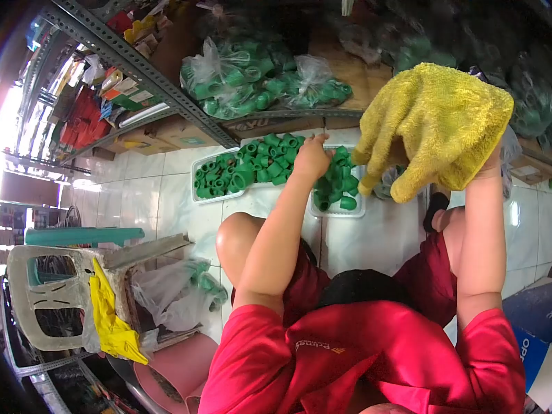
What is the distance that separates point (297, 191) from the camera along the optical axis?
0.331 metres

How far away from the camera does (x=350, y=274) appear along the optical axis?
0.405 m

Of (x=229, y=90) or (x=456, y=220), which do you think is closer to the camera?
(x=456, y=220)

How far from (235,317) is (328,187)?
56.7 cm

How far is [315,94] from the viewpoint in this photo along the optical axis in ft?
1.570

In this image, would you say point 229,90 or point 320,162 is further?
point 229,90

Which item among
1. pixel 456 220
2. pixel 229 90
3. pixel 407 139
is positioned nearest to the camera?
pixel 407 139

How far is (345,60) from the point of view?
539 mm

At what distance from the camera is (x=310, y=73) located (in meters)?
0.452

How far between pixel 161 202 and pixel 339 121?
3.072 feet

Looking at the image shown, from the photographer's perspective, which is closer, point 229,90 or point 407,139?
point 407,139

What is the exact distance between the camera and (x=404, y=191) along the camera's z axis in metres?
0.273

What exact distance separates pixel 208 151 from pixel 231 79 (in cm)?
52.9

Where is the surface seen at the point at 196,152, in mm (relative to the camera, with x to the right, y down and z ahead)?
(-393, -266, 969)

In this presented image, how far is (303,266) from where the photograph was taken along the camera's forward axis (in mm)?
401

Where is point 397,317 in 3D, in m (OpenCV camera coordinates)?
(0.168, 0.157, 0.234)

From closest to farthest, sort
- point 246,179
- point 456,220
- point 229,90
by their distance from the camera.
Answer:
1. point 456,220
2. point 229,90
3. point 246,179

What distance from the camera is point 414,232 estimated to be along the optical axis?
2.175 ft

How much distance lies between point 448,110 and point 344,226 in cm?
62.8

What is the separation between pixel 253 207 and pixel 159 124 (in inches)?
21.38

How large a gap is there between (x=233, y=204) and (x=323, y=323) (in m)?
0.658

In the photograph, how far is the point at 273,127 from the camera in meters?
0.728

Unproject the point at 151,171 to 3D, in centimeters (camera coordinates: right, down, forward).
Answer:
(-70.4, -20.0, 104.0)
